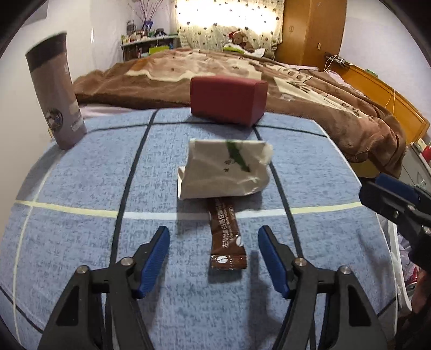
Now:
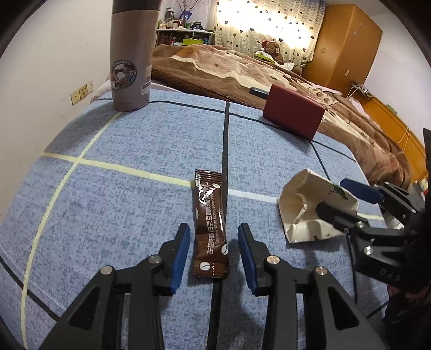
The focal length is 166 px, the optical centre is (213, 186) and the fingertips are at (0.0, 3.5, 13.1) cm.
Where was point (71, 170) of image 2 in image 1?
[29, 212]
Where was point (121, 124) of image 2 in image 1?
[60, 164]
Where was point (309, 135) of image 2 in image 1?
[247, 121]
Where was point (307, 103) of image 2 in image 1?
[233, 85]
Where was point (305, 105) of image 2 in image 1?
[231, 88]
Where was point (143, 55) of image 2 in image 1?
[64, 97]
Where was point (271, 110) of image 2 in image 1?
[197, 105]
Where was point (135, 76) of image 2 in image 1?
[62, 118]
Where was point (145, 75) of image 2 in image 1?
[72, 113]
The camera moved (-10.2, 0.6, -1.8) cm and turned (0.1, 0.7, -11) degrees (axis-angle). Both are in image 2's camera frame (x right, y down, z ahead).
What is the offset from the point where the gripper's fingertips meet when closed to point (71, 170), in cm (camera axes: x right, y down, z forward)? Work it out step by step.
Match in image 1: (29, 212)
Lens distortion: too large to triangulate
Estimated depth ~ 13.0 cm
Right of the camera ~ -15.3 cm
Down from the camera ~ -1.8 cm
Offset = (right, down, depth) - fingertips = (-15.3, -1.8, 13.0) - (0.0, 3.5, 13.1) = (-15.3, -5.3, -0.1) cm
Between the fingers? no
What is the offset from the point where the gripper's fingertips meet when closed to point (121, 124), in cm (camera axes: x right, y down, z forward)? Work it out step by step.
Match in image 1: (60, 164)
Lens distortion: too large to triangulate
Estimated depth ~ 18.7 cm
Right of the camera ~ -12.3 cm
Down from the camera ~ -8.3 cm
Offset = (right, down, depth) - fingertips = (-12.3, -8.3, 18.7) - (0.0, 3.5, 13.1) = (-12.3, -11.8, 5.6) cm
Between the fingers? no
